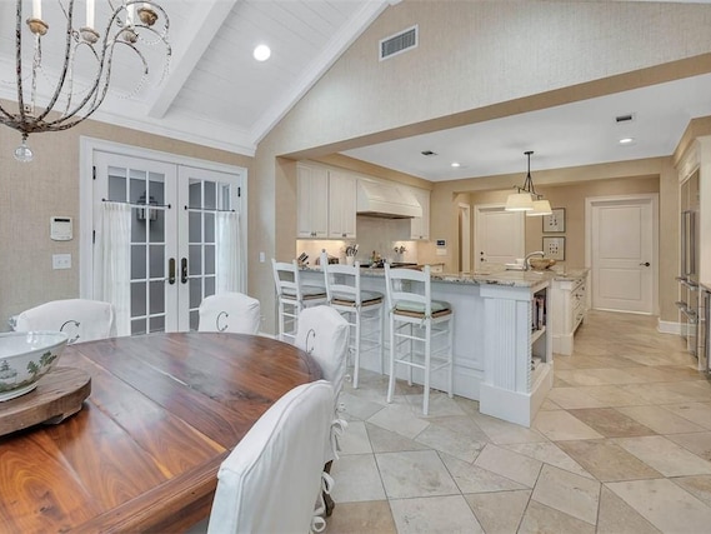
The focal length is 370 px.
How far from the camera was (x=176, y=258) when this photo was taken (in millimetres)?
3804

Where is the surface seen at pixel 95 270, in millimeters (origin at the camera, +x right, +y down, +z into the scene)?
(-2250, 32, 3190)

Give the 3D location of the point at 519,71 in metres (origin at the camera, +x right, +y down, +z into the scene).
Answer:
(1.15, -1.37, 2.64)

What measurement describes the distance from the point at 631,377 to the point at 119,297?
482 cm

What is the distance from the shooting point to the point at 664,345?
467 cm

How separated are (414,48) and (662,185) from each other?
456 centimetres

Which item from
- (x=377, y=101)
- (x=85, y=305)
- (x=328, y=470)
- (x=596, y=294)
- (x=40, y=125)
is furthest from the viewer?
(x=596, y=294)

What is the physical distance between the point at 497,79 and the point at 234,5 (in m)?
2.19

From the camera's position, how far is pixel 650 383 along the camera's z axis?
3403mm

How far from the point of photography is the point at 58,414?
101cm

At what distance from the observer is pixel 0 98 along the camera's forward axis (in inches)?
107

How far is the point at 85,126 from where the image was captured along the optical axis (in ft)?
10.2

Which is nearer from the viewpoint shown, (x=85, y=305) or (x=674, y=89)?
(x=85, y=305)

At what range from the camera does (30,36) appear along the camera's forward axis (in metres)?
2.76

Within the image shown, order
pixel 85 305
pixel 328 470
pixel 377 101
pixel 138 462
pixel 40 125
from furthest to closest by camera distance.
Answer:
pixel 377 101 > pixel 85 305 > pixel 328 470 > pixel 40 125 > pixel 138 462

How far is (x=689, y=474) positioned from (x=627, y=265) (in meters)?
5.88

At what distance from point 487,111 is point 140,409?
293 centimetres

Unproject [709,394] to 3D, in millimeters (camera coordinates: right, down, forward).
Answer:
(2940, 1060, 3148)

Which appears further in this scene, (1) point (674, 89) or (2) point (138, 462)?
(1) point (674, 89)

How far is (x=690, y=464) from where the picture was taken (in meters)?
2.15

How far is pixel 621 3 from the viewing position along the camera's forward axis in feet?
7.43

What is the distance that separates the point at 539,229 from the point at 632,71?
18.7 ft

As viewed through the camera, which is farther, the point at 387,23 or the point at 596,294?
the point at 596,294
